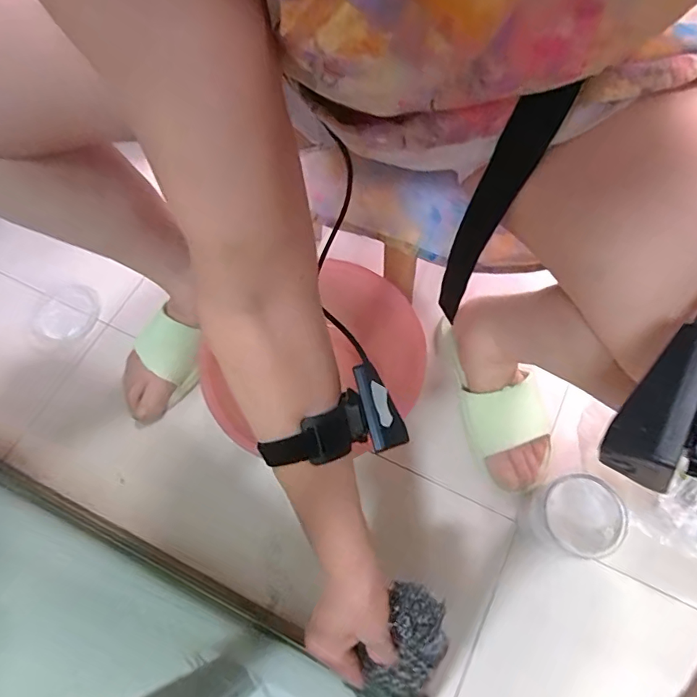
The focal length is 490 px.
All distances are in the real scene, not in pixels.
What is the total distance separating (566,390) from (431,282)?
0.23 meters

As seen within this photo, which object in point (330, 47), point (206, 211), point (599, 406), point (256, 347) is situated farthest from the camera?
point (599, 406)

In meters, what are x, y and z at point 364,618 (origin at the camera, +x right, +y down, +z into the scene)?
(0.013, 0.213, 0.378)

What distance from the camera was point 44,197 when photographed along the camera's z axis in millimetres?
424

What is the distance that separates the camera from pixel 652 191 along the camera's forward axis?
0.947 feet

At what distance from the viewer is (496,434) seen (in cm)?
56.8

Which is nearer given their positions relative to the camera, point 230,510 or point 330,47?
point 330,47

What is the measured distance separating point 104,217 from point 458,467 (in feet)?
1.55

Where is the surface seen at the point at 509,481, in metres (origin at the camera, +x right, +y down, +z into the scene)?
(0.188, 0.155, 0.559)

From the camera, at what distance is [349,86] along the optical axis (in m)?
0.24

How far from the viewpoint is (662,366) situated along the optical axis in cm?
20.9

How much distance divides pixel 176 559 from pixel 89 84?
48.4cm

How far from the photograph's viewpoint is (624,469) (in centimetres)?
20.4

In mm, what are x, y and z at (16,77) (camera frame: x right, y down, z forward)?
(-241, -196, 382)

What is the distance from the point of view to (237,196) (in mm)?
250

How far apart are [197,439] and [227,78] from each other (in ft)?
1.69

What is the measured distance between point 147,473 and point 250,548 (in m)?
0.17

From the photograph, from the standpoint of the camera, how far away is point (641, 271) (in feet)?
0.92

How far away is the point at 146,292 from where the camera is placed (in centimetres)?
73.0

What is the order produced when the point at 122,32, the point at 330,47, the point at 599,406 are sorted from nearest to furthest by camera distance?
1. the point at 122,32
2. the point at 330,47
3. the point at 599,406

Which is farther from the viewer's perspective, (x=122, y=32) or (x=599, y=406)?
(x=599, y=406)

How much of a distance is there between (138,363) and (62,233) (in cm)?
21.7
